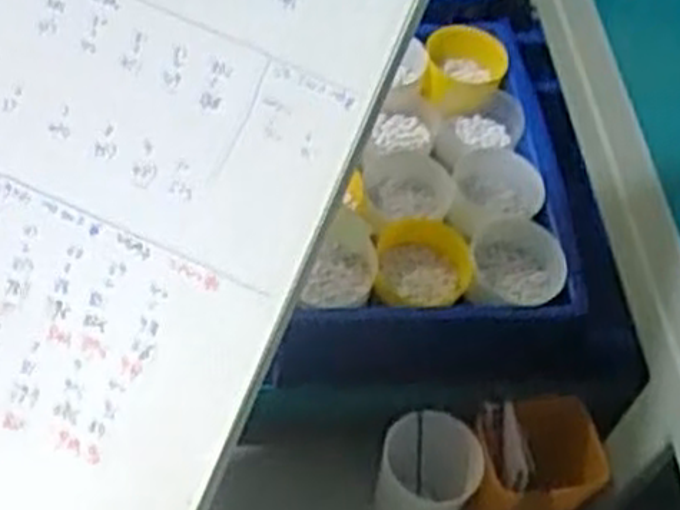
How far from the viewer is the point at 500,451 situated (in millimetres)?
699

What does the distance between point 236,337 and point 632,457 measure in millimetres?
429

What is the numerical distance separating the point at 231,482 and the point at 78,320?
48.3 cm

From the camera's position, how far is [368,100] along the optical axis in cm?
33.7

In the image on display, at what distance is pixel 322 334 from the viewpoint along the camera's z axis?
2.267 ft

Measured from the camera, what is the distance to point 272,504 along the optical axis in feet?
2.56

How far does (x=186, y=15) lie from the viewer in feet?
1.10

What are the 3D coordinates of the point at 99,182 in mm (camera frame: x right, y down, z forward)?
(-78, -23, 329)

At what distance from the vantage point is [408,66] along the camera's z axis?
0.80 metres

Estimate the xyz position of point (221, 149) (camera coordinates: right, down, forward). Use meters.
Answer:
(-0.039, -0.034, 0.335)

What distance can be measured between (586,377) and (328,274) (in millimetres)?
190

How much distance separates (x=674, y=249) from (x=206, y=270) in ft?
1.24

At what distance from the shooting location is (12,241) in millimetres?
324

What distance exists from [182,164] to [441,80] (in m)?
0.50

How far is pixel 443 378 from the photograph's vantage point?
74.5cm

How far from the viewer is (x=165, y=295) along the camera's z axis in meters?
0.33

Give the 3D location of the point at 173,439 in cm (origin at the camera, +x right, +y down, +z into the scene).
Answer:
(-5.1, 5.5, 31.7)
